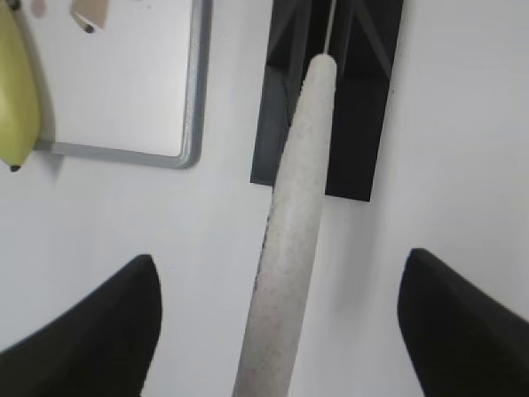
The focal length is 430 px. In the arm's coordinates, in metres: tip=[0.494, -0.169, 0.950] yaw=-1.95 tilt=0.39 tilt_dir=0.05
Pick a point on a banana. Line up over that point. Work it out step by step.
Banana: pixel (20, 115)
Spot straight below the gripper: (293, 266)
Gap right in the picture ≈ -0.179 m
Gap up in the picture ≈ 0.064 m
Picture right, in the arm's axes = (cos(yaw), sin(yaw)) = (cos(-1.95), sin(-1.95)) = (-0.370, -0.929)
Picture up, in the arm's axes = (-sin(yaw), cos(yaw)) = (0.929, -0.370)
Move = gap right * picture right + gap up * picture up = -0.179 * (-0.370, -0.929) + 0.064 * (0.929, -0.370) = (0.126, 0.143) m
New position = tip + move = (0.494, -0.169) + (0.126, 0.143) = (0.620, -0.026) m
Length of the move = sqrt(0.126^2 + 0.143^2) = 0.191 m
Lined up before the move (within 0.02 m)? 0.191 >= 0.02, so no
